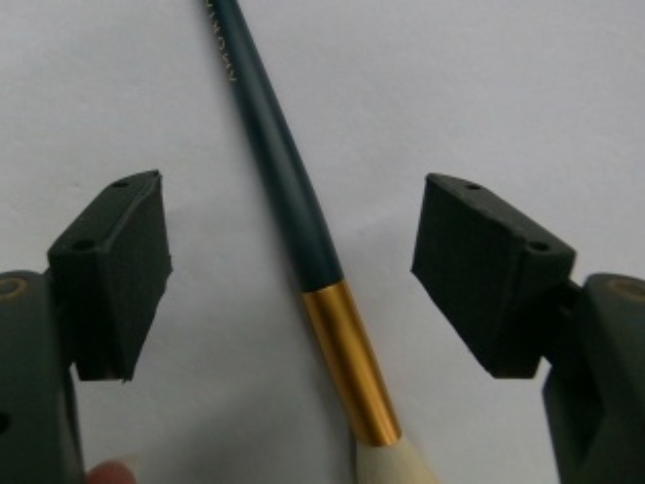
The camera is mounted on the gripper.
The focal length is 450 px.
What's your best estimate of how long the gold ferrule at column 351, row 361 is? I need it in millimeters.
48 millimeters

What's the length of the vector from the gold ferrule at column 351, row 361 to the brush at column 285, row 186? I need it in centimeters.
5.1 centimeters

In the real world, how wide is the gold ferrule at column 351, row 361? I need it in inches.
0.5 inches

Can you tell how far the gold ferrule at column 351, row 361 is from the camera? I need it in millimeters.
121 millimeters

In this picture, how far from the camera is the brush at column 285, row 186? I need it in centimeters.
12.1 centimeters

